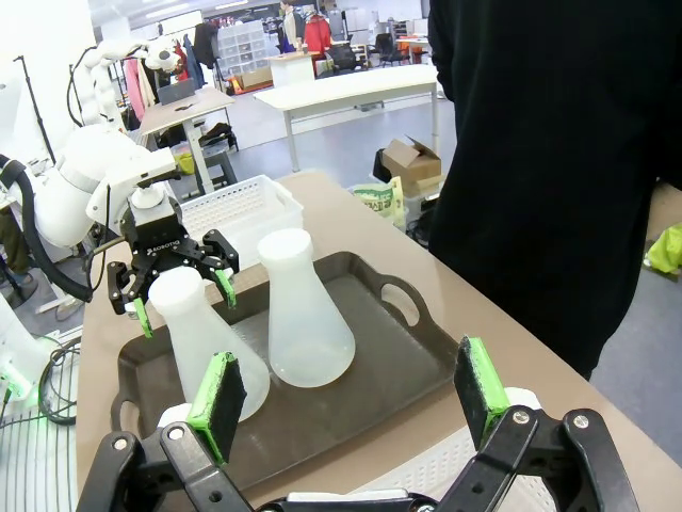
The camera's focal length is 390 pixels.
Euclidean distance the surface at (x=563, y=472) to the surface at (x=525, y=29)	420 mm
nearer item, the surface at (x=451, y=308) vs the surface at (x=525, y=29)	the surface at (x=525, y=29)
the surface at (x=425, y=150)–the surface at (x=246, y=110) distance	4184 mm
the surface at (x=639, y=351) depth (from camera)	1326 mm
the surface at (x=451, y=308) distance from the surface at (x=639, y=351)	1469 mm
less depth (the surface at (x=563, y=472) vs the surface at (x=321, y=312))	the surface at (x=563, y=472)
